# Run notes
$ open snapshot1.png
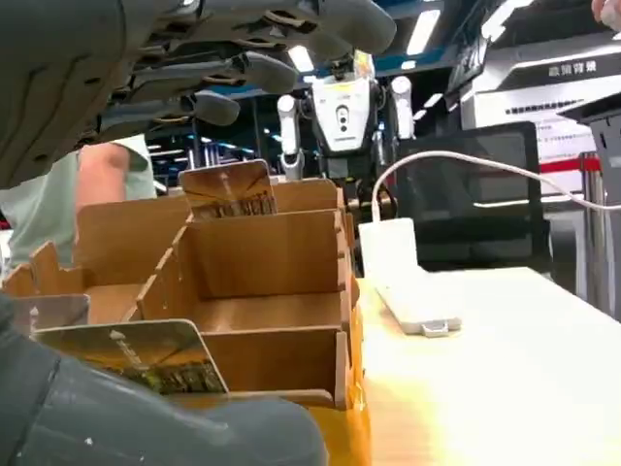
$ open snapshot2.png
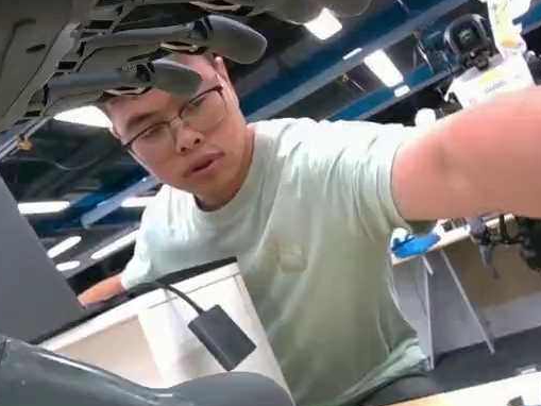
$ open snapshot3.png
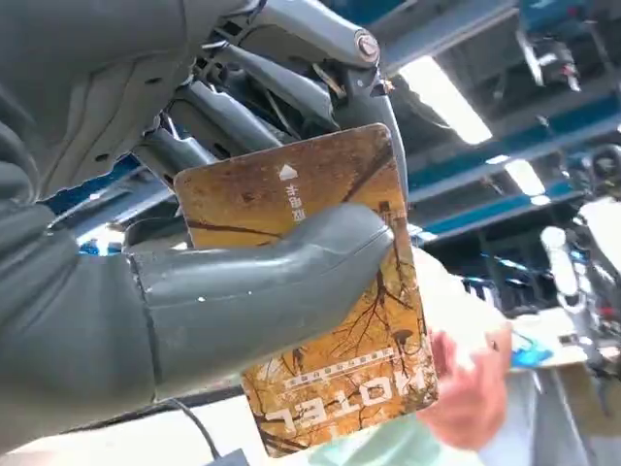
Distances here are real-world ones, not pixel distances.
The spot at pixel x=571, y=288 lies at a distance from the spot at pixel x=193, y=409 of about 2.02 m.
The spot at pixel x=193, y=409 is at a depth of 0.46 m.
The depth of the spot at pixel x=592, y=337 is 1.83 m.
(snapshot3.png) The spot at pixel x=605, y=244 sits 1.78 m from the camera.
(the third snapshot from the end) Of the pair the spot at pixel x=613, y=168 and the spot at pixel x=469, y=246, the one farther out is the spot at pixel x=469, y=246.
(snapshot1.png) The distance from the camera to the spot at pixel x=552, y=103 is 5.41 m.
